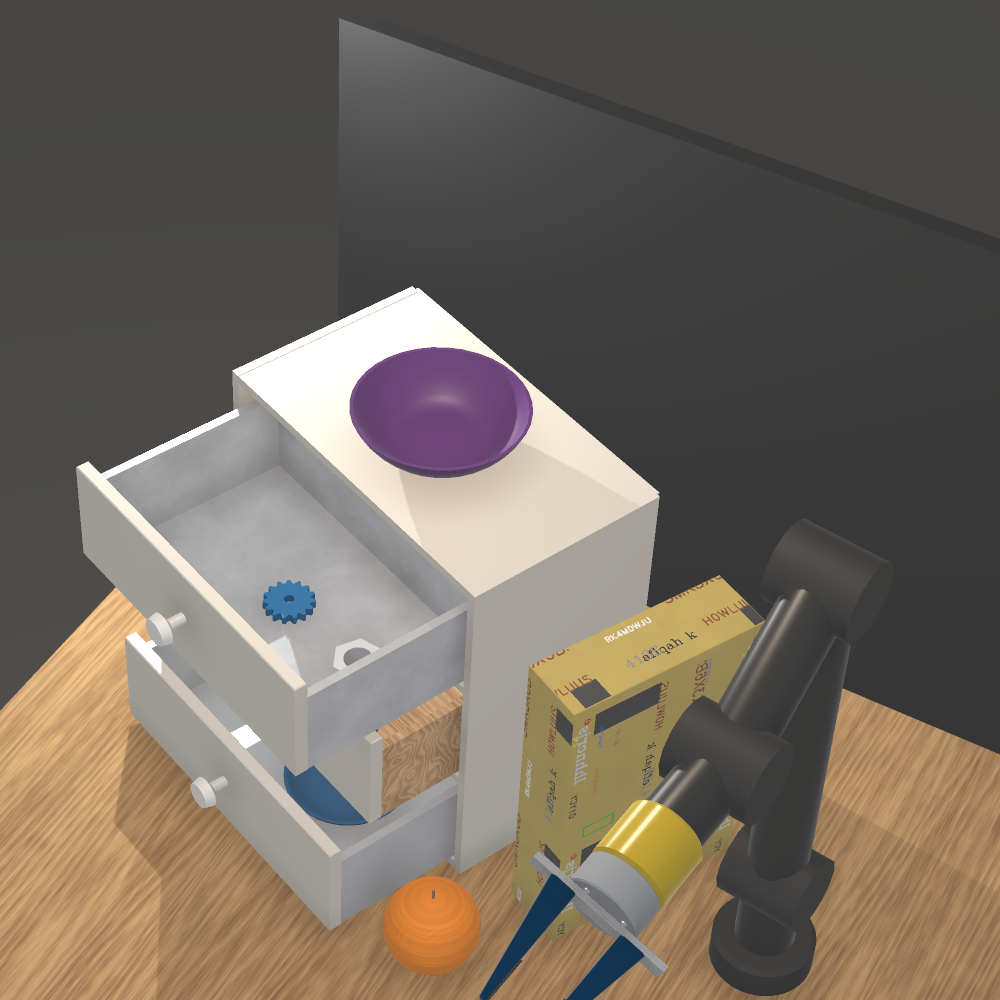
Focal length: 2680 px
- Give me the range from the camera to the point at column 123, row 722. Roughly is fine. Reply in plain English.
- That's 2.4 meters.
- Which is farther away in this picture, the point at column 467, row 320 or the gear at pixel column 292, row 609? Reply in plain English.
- The point at column 467, row 320 is farther.
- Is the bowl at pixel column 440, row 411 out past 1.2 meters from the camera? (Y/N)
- Y
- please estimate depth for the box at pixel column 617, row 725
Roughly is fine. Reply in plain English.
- Somewhere near 2.1 meters.
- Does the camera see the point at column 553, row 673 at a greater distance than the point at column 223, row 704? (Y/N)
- N
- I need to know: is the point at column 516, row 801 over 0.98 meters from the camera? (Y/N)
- Y
